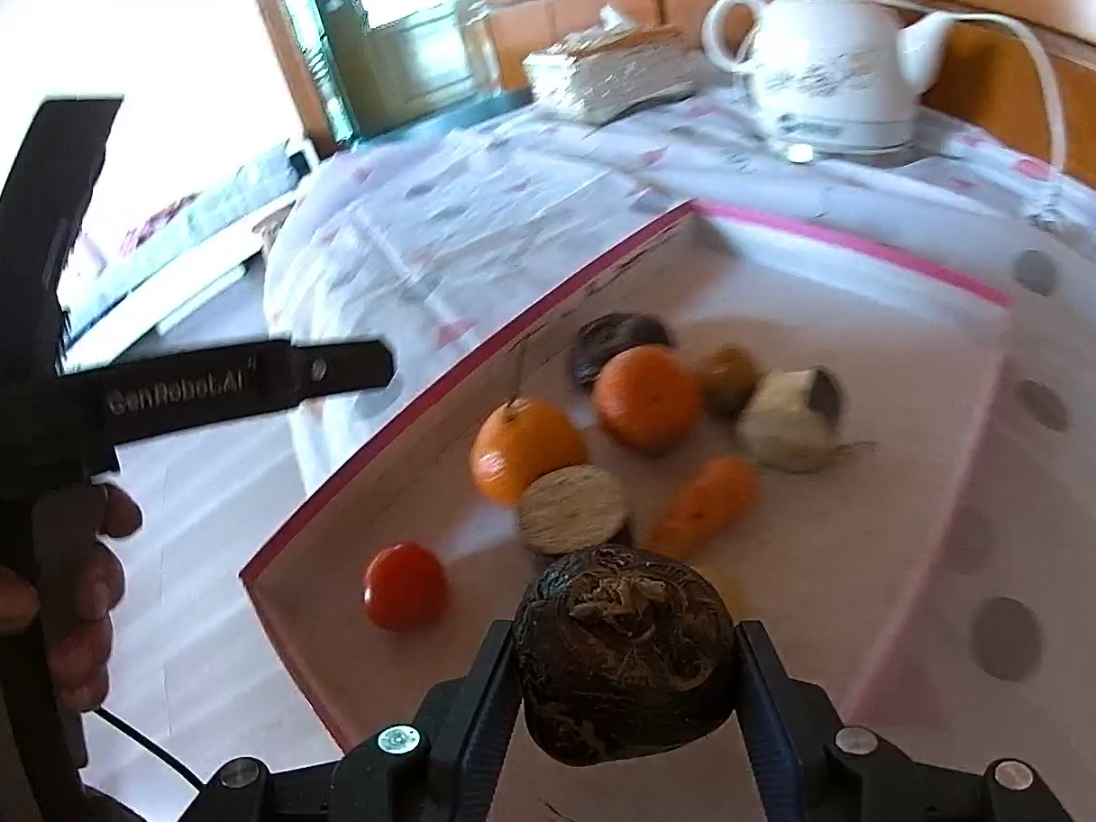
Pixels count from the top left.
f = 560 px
How much is the width of the dark brown wrinkled fruit (centimeters)? No need to be exact. 4 cm
Who's farther from the camera here, the dark brown wrinkled fruit or the red tomato? the red tomato
depth from camera for the pink-rimmed box
(in centimeters) No need to be exact. 25 cm
